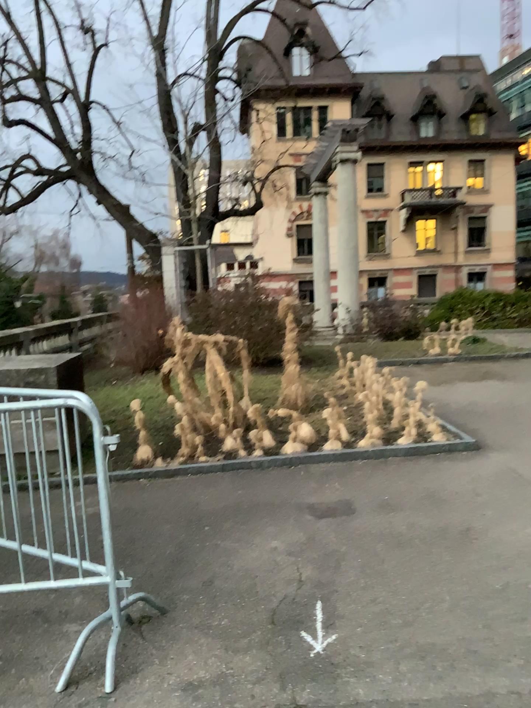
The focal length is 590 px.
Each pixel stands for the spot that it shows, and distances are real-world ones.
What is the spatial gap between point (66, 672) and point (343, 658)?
1.13 m

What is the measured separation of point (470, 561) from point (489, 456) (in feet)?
6.74

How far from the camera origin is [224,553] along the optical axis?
346cm

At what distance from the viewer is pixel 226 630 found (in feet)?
8.73

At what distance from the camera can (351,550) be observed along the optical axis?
3.39 m

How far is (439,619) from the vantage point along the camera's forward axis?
103 inches

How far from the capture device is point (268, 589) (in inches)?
118

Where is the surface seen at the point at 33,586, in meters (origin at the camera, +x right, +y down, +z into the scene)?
(-0.98, 1.02, 2.50)

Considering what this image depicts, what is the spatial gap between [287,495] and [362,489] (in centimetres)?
57

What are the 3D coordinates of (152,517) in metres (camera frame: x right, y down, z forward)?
(-0.78, 1.19, 4.10)

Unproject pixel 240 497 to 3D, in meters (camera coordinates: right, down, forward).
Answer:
(-0.18, 1.14, 4.41)

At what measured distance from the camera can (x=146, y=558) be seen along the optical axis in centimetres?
343

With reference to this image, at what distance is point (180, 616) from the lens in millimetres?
2793

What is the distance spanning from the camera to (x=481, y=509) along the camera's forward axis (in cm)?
383

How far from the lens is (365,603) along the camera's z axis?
2.80m
